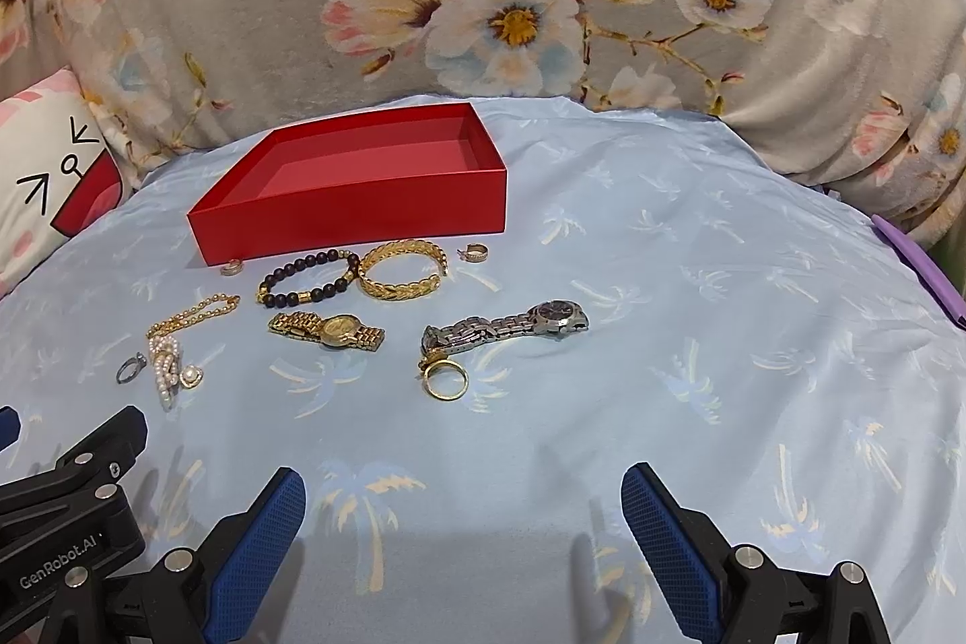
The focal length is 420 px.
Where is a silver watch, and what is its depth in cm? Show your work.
Location: (549, 318)
Edges: (421, 346), (583, 312)
Apparent size = sqrt((583 - 421)^2 + (346 - 312)^2) = 166 px
Physical size ≈ 8.6 cm
Distance from the camera = focal length * physical size / apparent size = 420 * 8.6 / 166 = 21.8 cm
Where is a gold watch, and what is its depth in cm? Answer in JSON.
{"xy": [344, 330], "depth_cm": 20.9}
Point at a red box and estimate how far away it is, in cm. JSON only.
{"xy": [403, 157], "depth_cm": 42.0}
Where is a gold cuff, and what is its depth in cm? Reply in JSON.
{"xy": [381, 291], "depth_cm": 23.6}
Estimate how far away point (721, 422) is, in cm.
16.4
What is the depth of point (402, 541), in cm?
13.4
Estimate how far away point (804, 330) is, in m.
0.213
